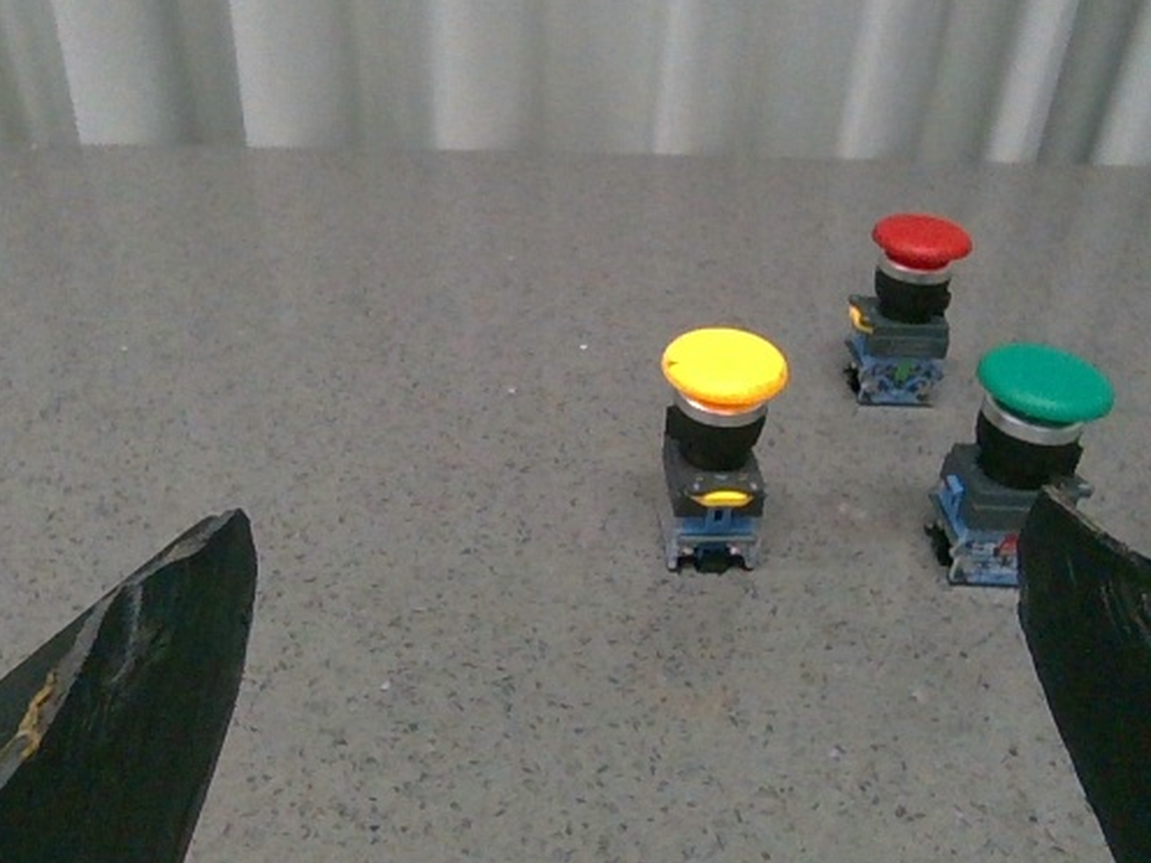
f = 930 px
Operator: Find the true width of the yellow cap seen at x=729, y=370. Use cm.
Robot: Looks like 3.8 centimetres.
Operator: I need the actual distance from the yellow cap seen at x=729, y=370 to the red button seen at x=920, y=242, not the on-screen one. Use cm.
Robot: Approximately 13.3 centimetres.
